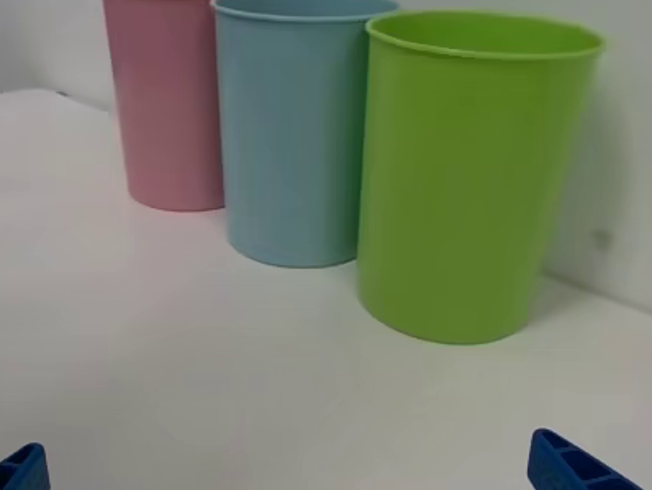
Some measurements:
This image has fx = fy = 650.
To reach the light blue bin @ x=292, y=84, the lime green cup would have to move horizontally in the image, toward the left.
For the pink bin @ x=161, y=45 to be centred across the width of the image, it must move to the right.
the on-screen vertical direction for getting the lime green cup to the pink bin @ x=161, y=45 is up
